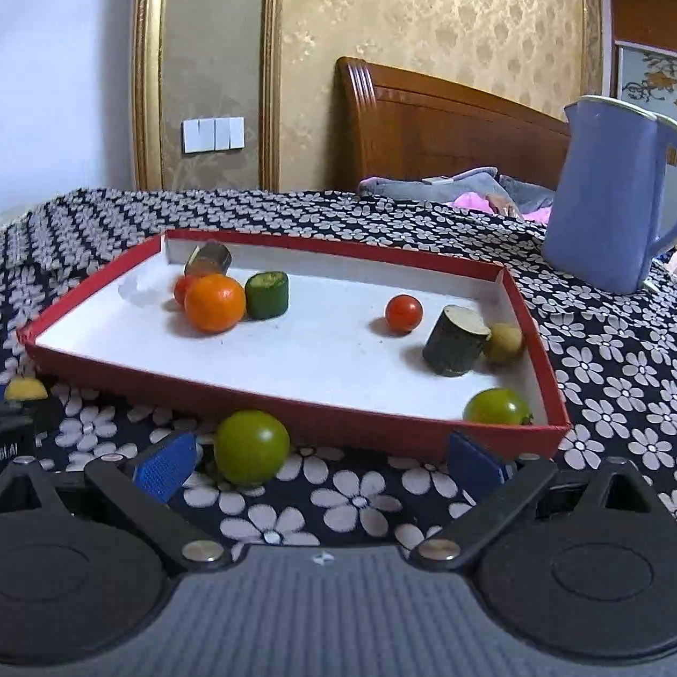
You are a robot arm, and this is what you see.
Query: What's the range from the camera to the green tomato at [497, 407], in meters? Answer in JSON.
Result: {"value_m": 0.181}
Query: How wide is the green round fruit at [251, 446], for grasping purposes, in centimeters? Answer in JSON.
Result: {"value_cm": 3.4}
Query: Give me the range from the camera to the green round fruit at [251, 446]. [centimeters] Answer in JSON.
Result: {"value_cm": 16.1}
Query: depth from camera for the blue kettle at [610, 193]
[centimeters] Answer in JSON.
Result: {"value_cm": 35.7}
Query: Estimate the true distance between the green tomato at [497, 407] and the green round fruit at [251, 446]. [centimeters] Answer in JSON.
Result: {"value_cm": 11.7}
